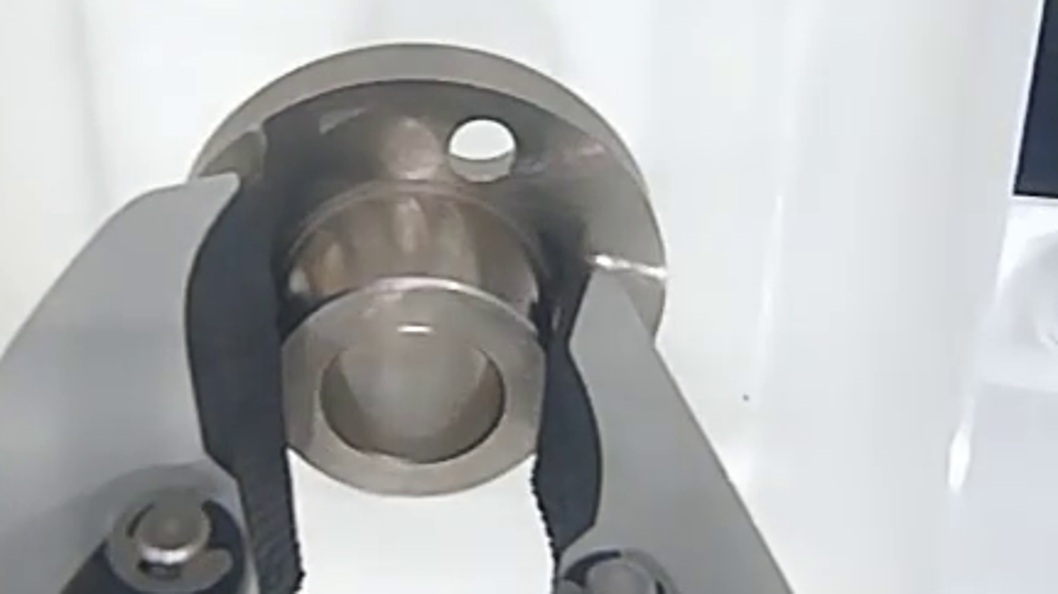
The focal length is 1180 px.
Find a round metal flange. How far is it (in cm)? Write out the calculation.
Location: (430, 187)
Edge pixels: (280, 313), (644, 188)
Apparent size = √((644 − 280)² + (313 − 188)²) = 385 px
True size ≈ 4.4 cm
Distance from the camera = focal length × true size / apparent size = 1180 × 4.4 / 385 = 13.5 cm
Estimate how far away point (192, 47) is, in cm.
28.9
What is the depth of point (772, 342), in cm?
31.3
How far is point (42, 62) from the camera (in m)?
0.291
